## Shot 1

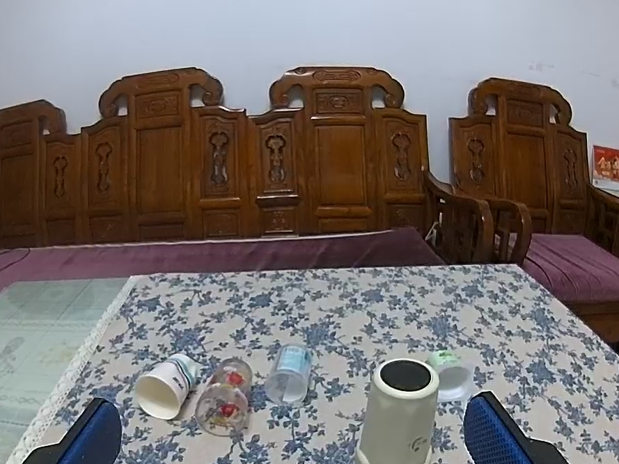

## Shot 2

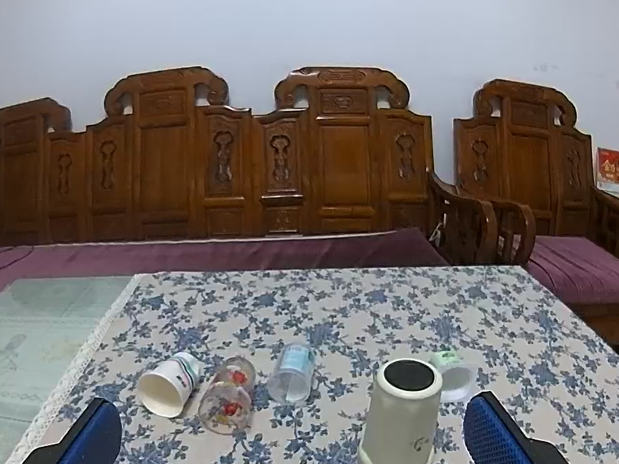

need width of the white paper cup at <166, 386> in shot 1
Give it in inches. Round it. About 3 inches
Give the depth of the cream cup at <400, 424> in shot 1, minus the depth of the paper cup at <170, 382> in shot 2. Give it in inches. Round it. -5 inches
